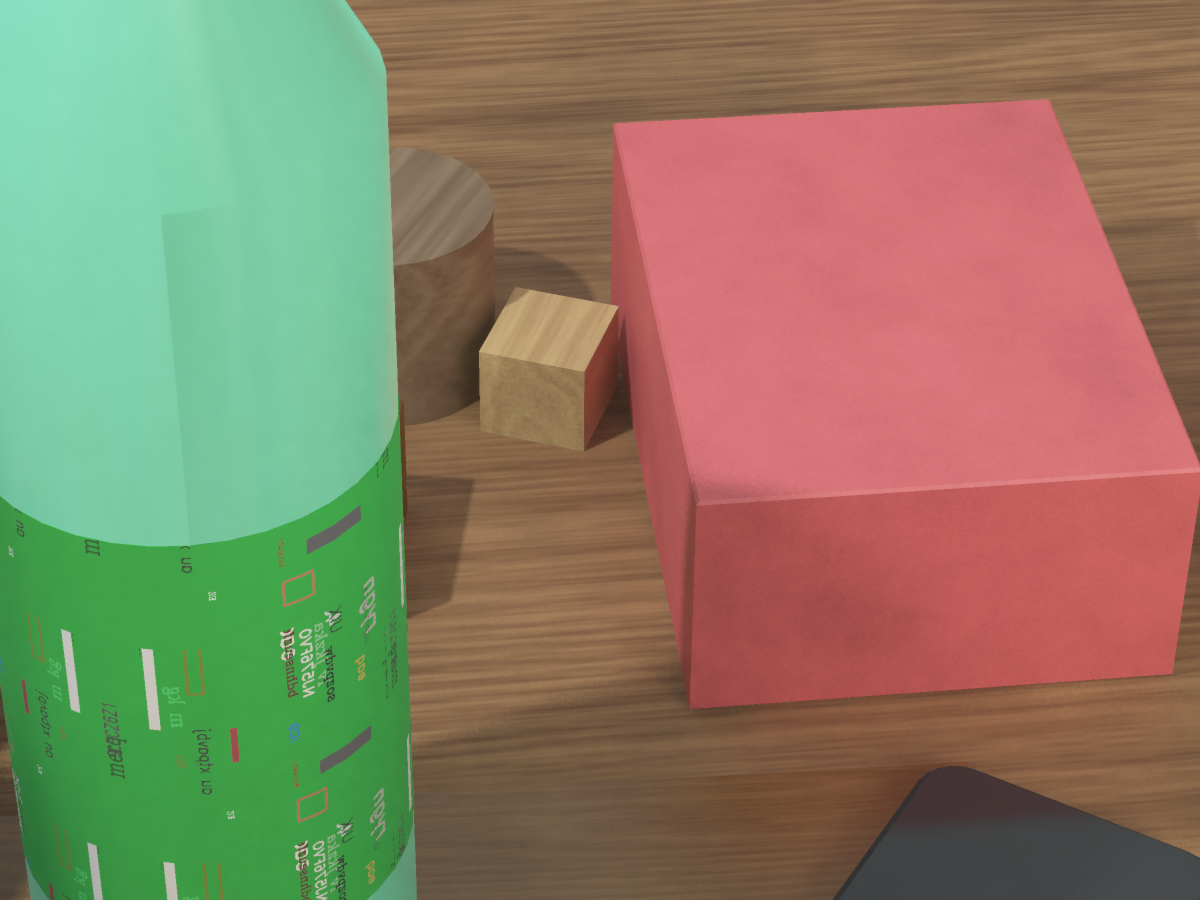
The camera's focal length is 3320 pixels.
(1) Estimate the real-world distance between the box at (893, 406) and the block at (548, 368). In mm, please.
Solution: about 119 millimetres
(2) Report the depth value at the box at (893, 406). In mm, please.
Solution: about 827 millimetres
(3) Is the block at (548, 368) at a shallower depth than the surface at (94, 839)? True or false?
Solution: false
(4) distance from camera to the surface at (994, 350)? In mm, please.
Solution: about 846 millimetres
